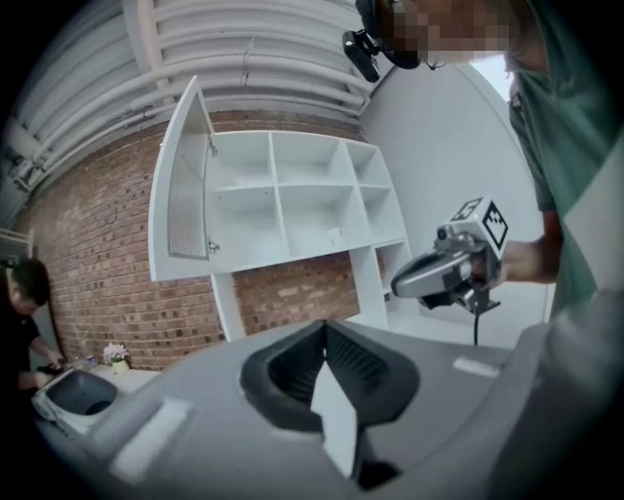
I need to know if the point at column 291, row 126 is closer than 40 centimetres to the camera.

no

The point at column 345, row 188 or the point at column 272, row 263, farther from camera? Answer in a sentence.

Of the two, the point at column 345, row 188 and the point at column 272, row 263, the farther is the point at column 345, row 188.

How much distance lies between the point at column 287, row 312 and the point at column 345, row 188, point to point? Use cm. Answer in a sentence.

The real-world distance between the point at column 287, row 312 and the point at column 345, row 188 is approximately 83.8 centimetres.

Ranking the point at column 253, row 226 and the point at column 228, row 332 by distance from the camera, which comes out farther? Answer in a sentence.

Out of the point at column 253, row 226 and the point at column 228, row 332, the one further from the camera is the point at column 253, row 226.

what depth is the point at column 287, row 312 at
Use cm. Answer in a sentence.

In camera coordinates, the point at column 287, row 312 has a depth of 88.8 centimetres.

